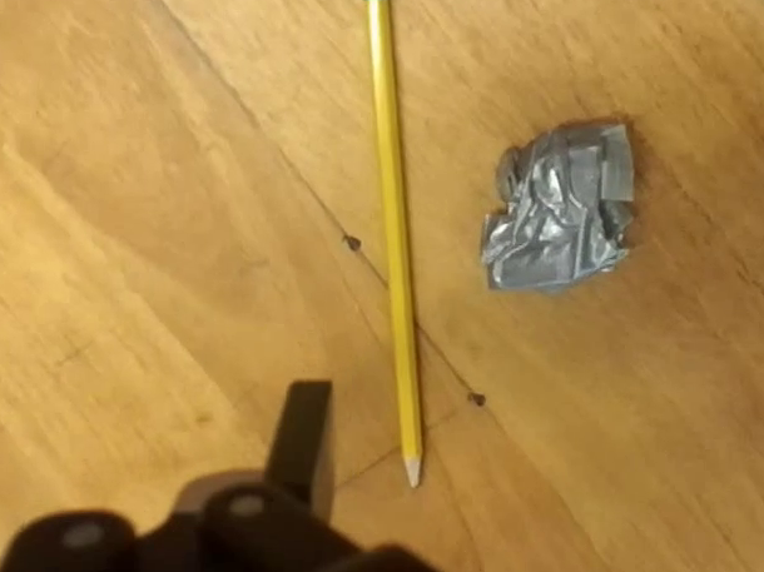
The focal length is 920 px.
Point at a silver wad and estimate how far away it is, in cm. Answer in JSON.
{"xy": [562, 177], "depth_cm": 26.6}
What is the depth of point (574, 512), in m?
0.324
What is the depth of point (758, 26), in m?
0.262
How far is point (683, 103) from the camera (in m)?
0.272
